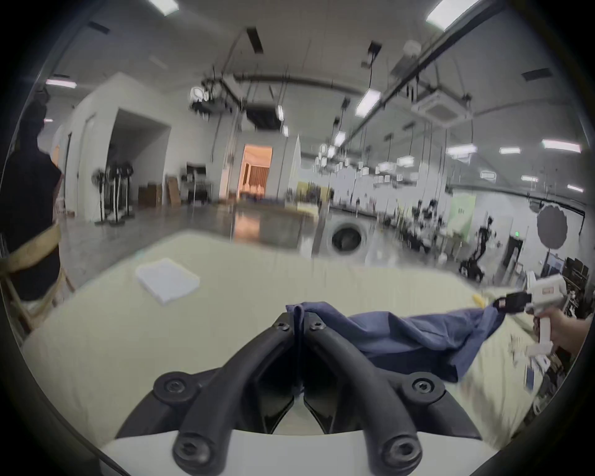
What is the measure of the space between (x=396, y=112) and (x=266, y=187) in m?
6.44

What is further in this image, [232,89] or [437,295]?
[232,89]

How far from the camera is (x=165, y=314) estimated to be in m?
0.34

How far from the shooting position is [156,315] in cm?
32.5

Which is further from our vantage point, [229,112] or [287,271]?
[229,112]

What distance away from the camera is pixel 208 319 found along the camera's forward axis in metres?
0.38

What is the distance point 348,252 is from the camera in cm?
203.2

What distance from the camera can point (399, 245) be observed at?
451.6 centimetres

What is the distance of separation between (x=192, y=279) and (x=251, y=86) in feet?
24.38

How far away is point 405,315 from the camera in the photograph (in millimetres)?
534

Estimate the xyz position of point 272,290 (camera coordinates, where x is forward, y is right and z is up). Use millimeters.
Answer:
(582, -86, -180)

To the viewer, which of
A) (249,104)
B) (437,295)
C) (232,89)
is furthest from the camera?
(249,104)

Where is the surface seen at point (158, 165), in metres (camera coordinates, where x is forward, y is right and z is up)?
(3.638, -3.910, 2.068)

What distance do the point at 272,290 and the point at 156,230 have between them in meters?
2.84

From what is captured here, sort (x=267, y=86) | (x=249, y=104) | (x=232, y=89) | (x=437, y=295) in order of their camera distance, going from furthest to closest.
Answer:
(x=267, y=86) → (x=249, y=104) → (x=232, y=89) → (x=437, y=295)

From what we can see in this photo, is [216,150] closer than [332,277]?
No

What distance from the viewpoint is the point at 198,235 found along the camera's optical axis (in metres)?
0.92

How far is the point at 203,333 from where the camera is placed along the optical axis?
33.3cm

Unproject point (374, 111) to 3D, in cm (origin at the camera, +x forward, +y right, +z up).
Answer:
(371.7, 211.1, 351.9)

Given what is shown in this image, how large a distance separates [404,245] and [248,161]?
6.27 metres

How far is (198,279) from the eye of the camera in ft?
1.75

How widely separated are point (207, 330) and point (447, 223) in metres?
6.54

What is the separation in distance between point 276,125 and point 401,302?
6600 millimetres
